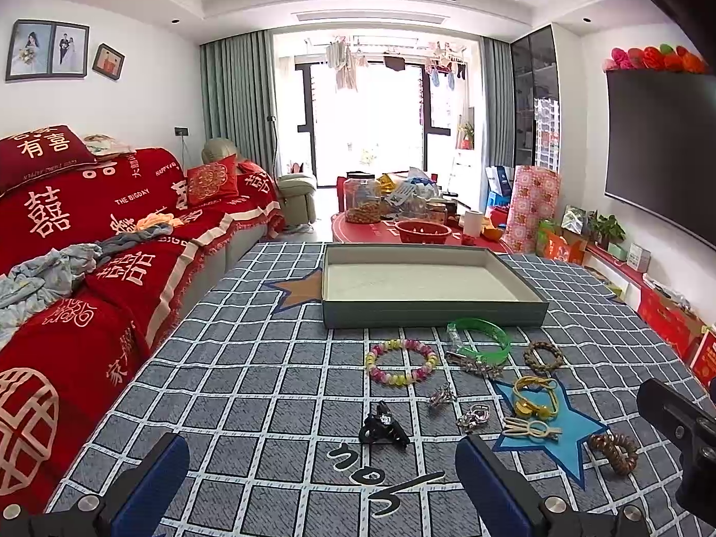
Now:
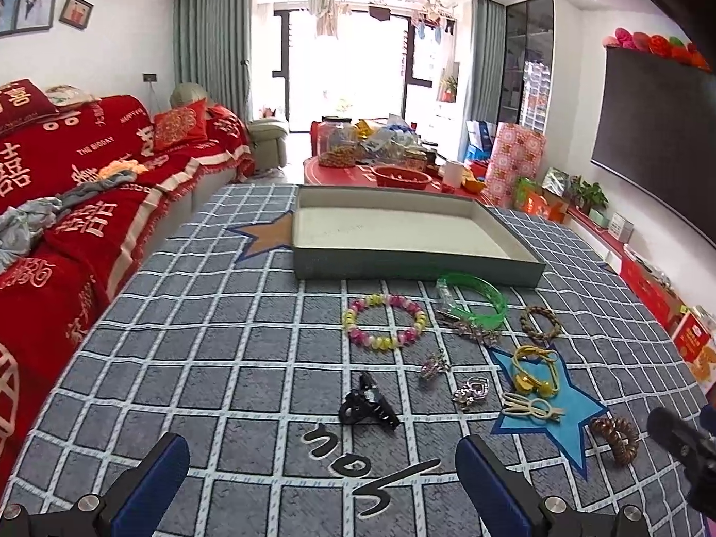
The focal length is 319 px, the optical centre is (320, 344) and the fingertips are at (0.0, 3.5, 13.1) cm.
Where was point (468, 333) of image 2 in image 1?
[474, 369]
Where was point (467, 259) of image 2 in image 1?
[476, 305]
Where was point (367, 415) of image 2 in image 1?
[383, 436]
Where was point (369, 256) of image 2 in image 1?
[388, 306]
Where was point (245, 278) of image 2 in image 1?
[281, 327]
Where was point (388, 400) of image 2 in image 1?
[401, 424]
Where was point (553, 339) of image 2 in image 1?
[555, 370]
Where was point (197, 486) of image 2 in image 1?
[238, 491]
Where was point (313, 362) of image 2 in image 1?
[339, 395]
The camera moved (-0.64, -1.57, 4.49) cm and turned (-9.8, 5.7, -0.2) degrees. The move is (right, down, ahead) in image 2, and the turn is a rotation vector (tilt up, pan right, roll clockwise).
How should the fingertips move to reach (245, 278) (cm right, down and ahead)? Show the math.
Match in image 1: (281, 327)
Lens distortion: small
Corrected for the turn = (281, 327) rotated by (9.8, -5.7, 0.2) degrees = (247, 270)
Shift in y = 270 - 278 = -8 px, too small to triangulate
Estimated depth ~ 30.9 cm
Right of the camera ~ -7.5 cm
Down from the camera ~ -6.6 cm
From the fingertips = (right, down, depth) - fingertips = (-7.5, -6.6, 30.9) - (0.0, 3.5, 13.1) = (-7.5, -10.1, 17.8) cm
Between the fingers? no
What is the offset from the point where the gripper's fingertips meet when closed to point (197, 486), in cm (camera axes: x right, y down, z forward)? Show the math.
Match in image 1: (238, 491)
Lens distortion: significant, but it mostly cancels in the depth
Corrected for the turn = (238, 491) rotated by (9.8, -5.7, 0.2) degrees = (209, 432)
Shift in y = 432 - 486 = -54 px
Pixels from centre = 432 - 344 = 88 px
Depth = (focal length * move down - pixels from centre * move ahead) / shift = (319 * (-1.57) - 88 * 4.49) / (-54) = (-500.83 - 395.12) / (-54) = -895.95 / (-54) = 16.6 cm
Right of the camera ~ -7.3 cm
Down from the camera ~ 8.5 cm
From the fingertips = (right, down, depth) - fingertips = (-7.3, 8.5, 16.6) - (0.0, 3.5, 13.1) = (-7.3, 5.0, 3.5) cm
Between the fingers? no
